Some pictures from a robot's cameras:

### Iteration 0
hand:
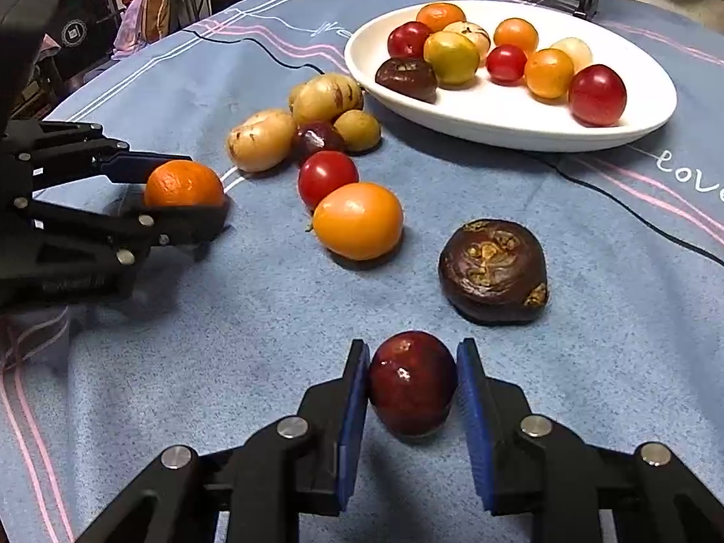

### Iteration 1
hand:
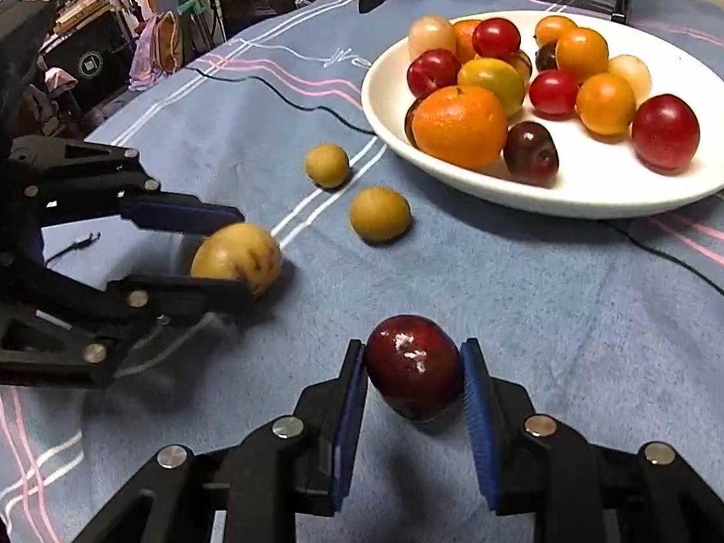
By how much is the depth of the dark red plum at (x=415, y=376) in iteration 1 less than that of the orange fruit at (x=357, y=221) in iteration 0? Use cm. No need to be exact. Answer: 6 cm
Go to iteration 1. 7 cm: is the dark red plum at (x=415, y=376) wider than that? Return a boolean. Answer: False
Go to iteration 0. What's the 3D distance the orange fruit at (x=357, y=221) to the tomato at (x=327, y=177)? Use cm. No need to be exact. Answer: Around 4 cm
